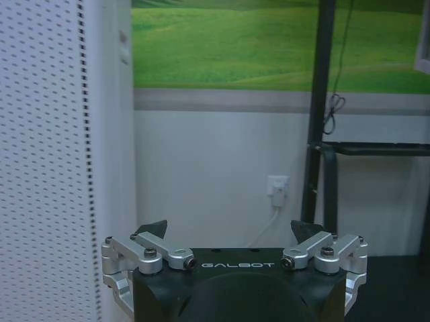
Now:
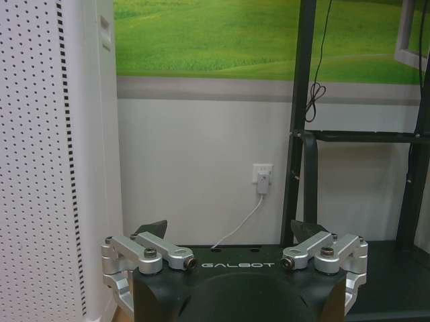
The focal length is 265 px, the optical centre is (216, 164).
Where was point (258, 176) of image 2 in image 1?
[273, 188]
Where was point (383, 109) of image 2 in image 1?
[403, 119]
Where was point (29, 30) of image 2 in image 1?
[51, 48]
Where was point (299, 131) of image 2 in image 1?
[317, 144]
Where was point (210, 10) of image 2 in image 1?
[226, 21]
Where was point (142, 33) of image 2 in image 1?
[158, 45]
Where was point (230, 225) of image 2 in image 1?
[244, 238]
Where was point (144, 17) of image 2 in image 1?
[159, 29]
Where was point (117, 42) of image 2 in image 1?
[134, 55]
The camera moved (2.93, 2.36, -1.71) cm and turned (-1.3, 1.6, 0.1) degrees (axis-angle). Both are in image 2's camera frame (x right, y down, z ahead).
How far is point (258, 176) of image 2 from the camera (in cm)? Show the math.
Match in image 1: (273, 188)
Lens distortion: small
With the camera's turn undone = (273, 188) rotated by (1.3, -1.6, -0.1) degrees = (265, 182)
Parallax in x = 265 − 258 = 7 px, too small to triangulate
Depth ≈ 110.2 cm
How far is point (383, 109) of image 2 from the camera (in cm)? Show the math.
Match in image 1: (403, 119)
Lens distortion: small
With the camera's turn undone = (403, 119) rotated by (1.3, -1.6, -0.1) degrees = (393, 113)
Parallax in x = 393 − 383 = 10 px
Pixels from centre = 393 − 216 = 177 px
Depth = (focal length × move right − pixels from centre × move ahead) / parallax = (265 × 2.93 − 177 × (-1.71)) / 10 = (776.45 − (-302.67)) / 10 = 1079.12 / 10 = 107.9 cm
